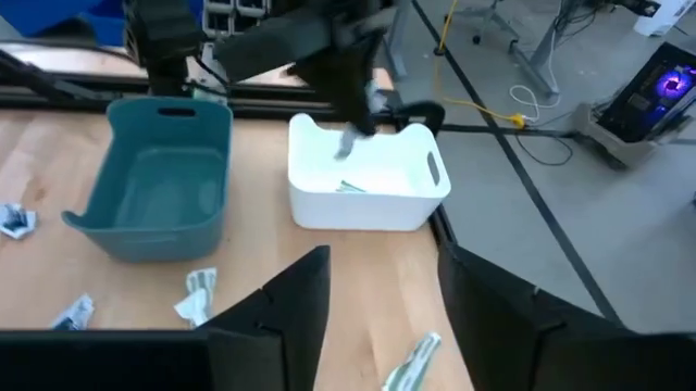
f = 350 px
The sideways correction needed to align the end effector with the white bin at x=393, y=167 is 2 inches to the right.
The distance from the camera to the white bin at x=393, y=167 comes out to 21 inches.
